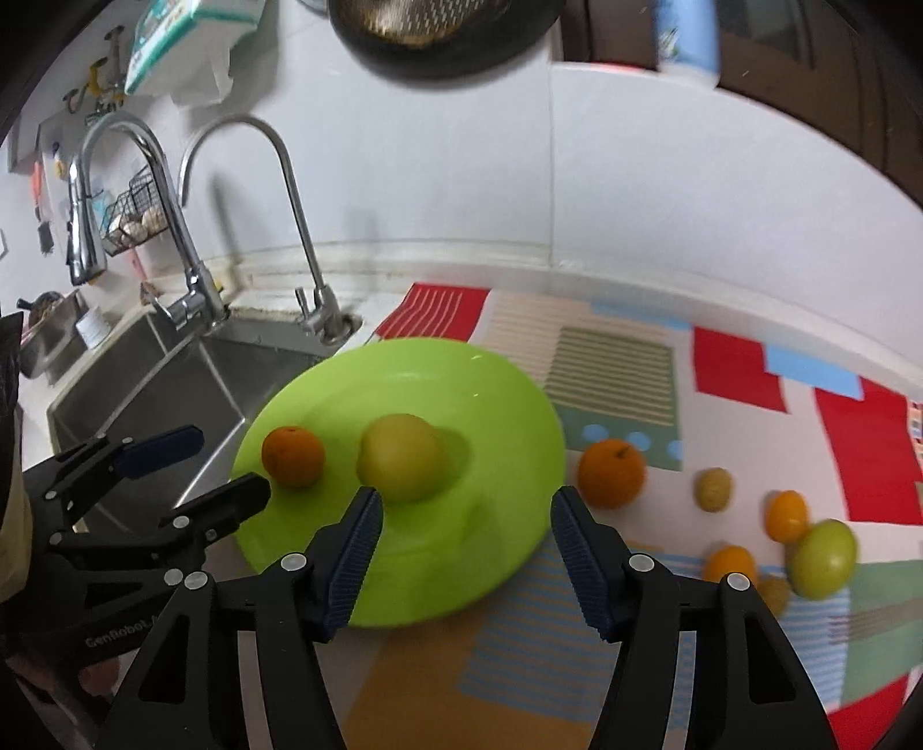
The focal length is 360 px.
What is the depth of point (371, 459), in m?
0.19
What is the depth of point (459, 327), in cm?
33.0
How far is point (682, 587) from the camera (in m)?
0.07
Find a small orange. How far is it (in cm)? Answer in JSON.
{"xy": [613, 469], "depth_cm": 17.5}
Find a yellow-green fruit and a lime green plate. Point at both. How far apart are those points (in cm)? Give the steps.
Yellow-green fruit: at (402, 454), depth ≈ 18.4 cm
Lime green plate: at (447, 550), depth ≈ 17.2 cm
Gap in the image plane ≈ 5.5 cm
Depth gap = 18.4 - 17.2 = 1.2 cm
Straight-line distance = √(gap in the image plane² + depth gap²) = √(5.5² + 1.2²) = 5.6 cm
